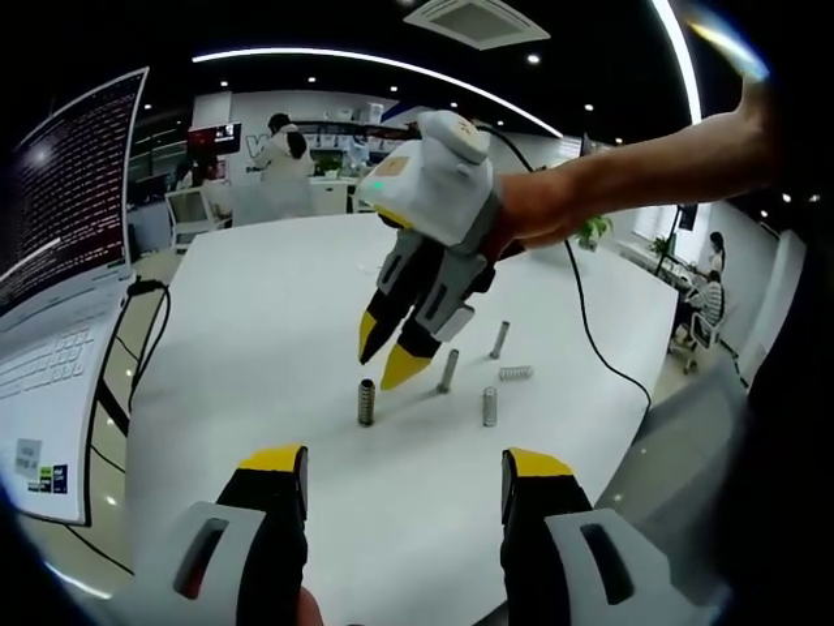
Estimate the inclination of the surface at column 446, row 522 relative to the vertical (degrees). 90
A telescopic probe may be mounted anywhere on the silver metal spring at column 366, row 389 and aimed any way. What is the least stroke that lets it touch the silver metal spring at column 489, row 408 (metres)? 0.12
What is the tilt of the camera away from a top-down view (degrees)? 60
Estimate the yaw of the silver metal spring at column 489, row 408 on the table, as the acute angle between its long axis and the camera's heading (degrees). 3
